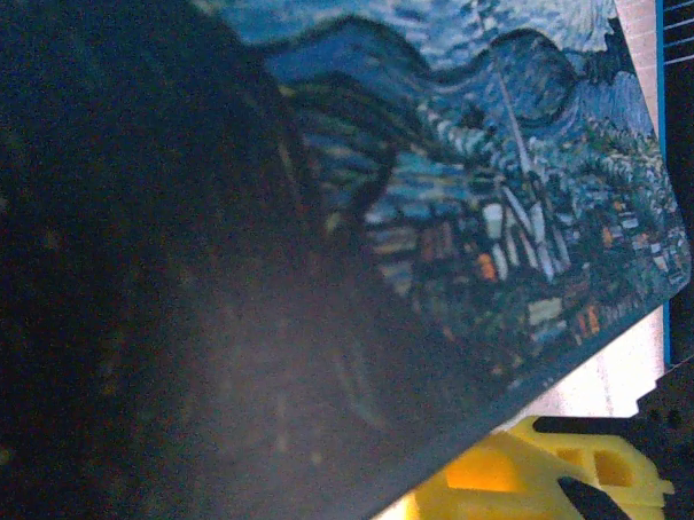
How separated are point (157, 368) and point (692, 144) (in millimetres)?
631

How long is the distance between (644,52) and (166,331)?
0.520m

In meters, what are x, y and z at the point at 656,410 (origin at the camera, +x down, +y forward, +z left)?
(0.053, 0.155, -0.110)

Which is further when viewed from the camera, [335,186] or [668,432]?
[668,432]

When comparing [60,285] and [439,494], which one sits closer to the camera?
[60,285]

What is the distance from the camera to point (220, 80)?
44 mm

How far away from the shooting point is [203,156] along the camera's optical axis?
0.139ft

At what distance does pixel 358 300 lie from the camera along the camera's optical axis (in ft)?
0.161

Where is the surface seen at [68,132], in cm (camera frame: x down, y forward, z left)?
(-1.0, 3.6, 2.3)

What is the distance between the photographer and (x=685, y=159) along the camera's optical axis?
50.6cm

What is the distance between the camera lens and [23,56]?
36 millimetres

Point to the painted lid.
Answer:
[500, 160]

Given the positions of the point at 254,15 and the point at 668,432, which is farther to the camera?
the point at 668,432

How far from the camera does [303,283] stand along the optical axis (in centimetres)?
4.6

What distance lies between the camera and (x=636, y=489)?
128mm

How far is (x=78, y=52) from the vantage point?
0.123ft

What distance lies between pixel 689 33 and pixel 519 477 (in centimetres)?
61.2
